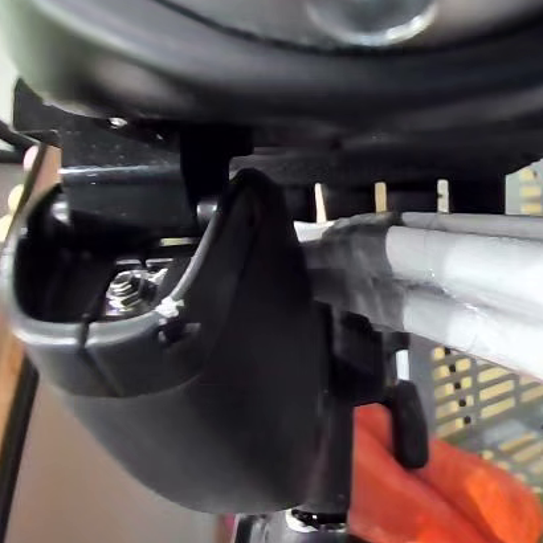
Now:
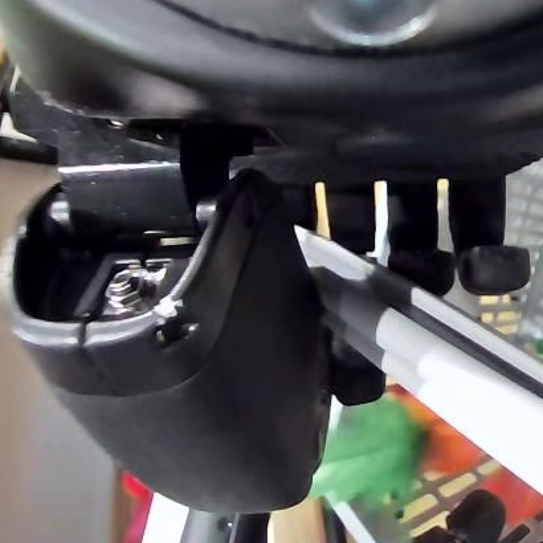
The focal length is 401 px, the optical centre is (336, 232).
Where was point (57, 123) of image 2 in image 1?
on the gripper
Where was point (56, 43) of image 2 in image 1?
on the gripper
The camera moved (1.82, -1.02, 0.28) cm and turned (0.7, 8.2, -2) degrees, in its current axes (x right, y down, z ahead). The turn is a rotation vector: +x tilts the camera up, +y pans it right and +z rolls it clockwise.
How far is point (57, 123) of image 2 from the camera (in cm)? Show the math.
Same point in image 1: it moves with the camera, so can't triangulate
Depth by eye ≈ 6.2 cm
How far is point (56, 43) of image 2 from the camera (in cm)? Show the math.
Same point in image 1: it moves with the camera, so can't triangulate
Depth by eye ≈ 4.7 cm
